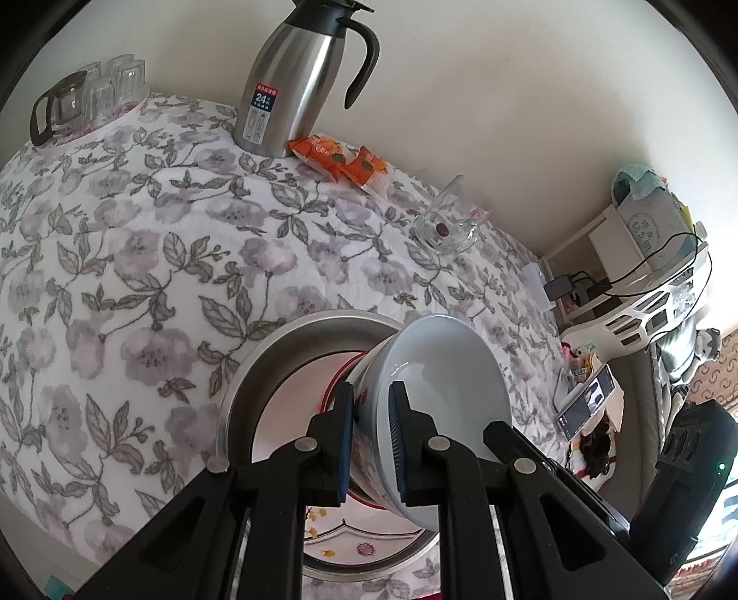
* **estimated 3D distance, pixel (x=260, y=203) to pixel (x=248, y=324):** 16.4 cm
* **deeper object, pixel (x=248, y=324) vs pixel (x=398, y=310):** pixel (x=398, y=310)
* **sensor-to-pixel (x=179, y=457) distance:** 18.1 cm
* **distance from pixel (x=281, y=167) to pixel (x=276, y=253):** 16.7 cm
* **point-to-point distance pixel (x=398, y=310)–pixel (x=179, y=457):** 29.6 cm
